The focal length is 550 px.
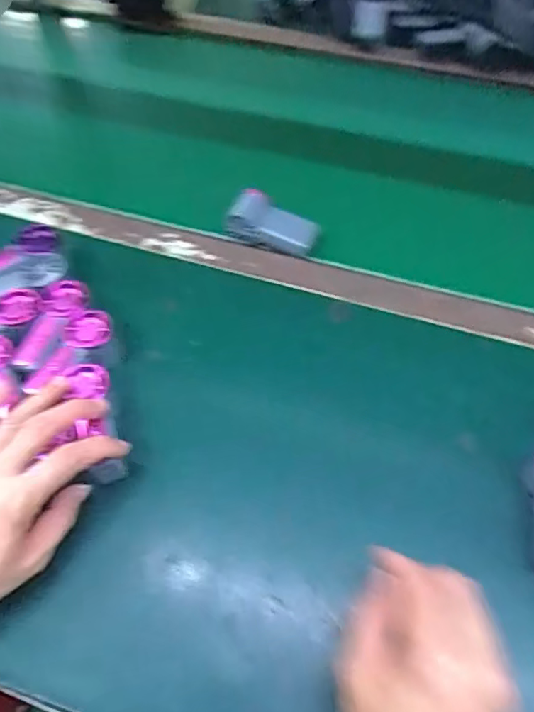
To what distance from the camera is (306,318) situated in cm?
52.4

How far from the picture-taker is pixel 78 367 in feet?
1.51

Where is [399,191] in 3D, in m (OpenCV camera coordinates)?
(0.175, -0.215, 0.734)

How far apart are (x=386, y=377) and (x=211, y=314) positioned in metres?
0.17

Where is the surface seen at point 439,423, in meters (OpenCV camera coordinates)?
(0.152, 0.060, 0.482)

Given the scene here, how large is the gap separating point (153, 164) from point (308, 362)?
48.9 cm

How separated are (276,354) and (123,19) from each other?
730 millimetres

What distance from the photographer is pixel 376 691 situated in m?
0.29

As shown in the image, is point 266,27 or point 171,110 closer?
point 171,110

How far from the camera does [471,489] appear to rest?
17.81 inches

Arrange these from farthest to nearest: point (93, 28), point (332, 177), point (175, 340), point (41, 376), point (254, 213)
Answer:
1. point (93, 28)
2. point (332, 177)
3. point (254, 213)
4. point (175, 340)
5. point (41, 376)

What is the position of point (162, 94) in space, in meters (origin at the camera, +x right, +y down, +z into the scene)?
(-0.142, -0.356, 0.779)

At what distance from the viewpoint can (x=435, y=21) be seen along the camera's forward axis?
858mm

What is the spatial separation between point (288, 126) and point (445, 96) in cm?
24.7

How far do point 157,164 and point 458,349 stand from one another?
549 mm

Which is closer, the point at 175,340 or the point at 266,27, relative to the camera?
the point at 175,340

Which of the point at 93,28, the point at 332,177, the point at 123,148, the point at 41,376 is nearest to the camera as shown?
the point at 41,376

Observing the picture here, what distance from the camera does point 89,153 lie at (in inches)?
34.13

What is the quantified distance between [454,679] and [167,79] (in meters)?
0.80

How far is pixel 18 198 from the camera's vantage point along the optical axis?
0.65m

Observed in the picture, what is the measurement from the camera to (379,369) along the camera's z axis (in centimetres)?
50.0

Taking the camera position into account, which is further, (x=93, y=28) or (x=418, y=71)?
(x=93, y=28)

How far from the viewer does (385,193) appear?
0.74m
